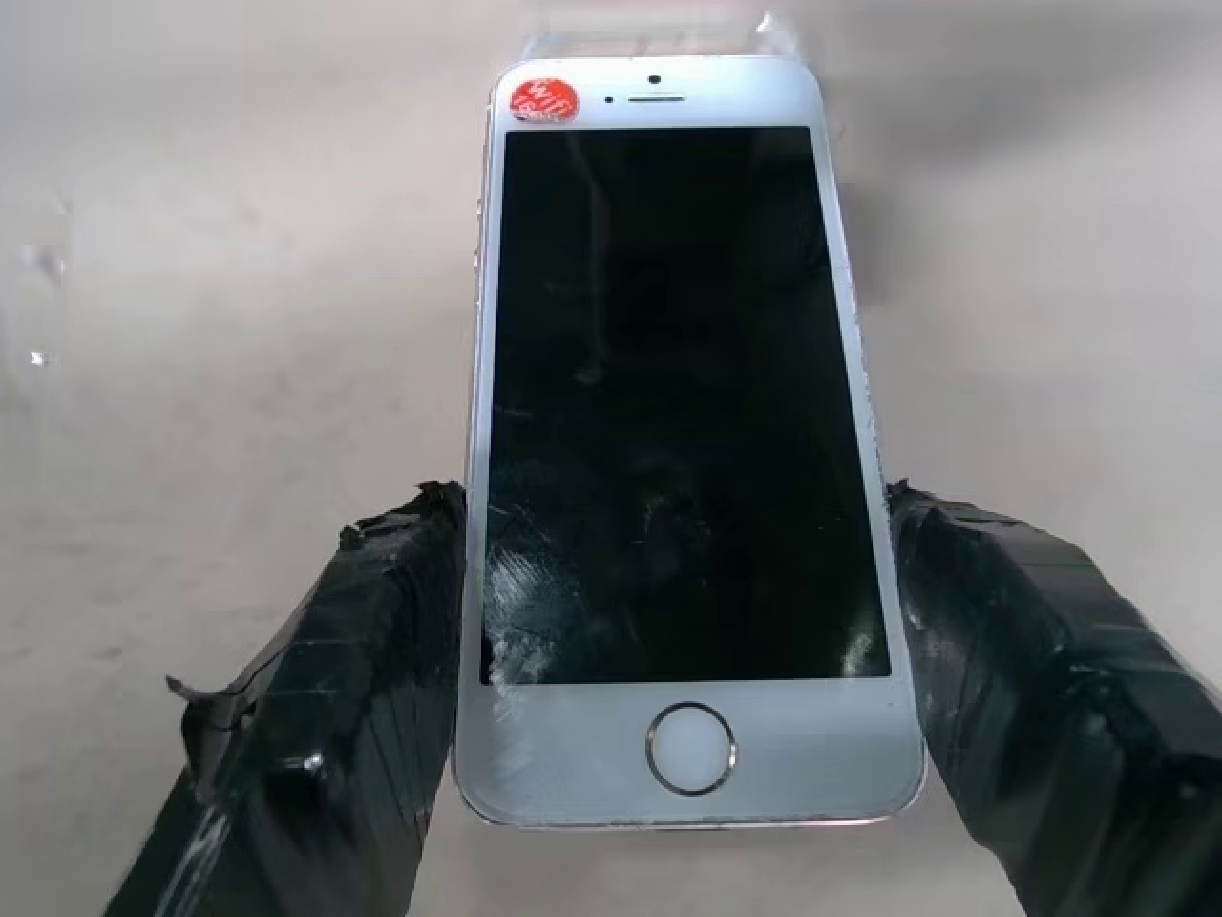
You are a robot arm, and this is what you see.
1. Is the breadth of the white smartphone seen at (667,381) smaller than 3.3 cm?
No
